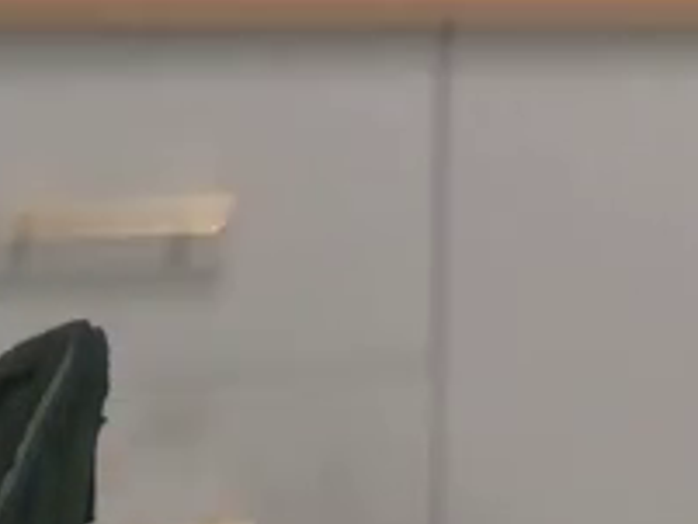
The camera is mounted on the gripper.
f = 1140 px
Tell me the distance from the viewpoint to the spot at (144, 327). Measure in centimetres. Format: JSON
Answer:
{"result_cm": 74.4}
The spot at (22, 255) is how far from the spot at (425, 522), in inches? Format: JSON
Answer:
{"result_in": 13.2}
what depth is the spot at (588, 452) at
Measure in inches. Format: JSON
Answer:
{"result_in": 31.9}
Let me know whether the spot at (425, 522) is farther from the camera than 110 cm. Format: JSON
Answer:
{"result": false}
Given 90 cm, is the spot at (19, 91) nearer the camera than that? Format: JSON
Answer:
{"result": true}
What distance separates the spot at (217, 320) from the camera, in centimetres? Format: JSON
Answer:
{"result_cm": 74.6}
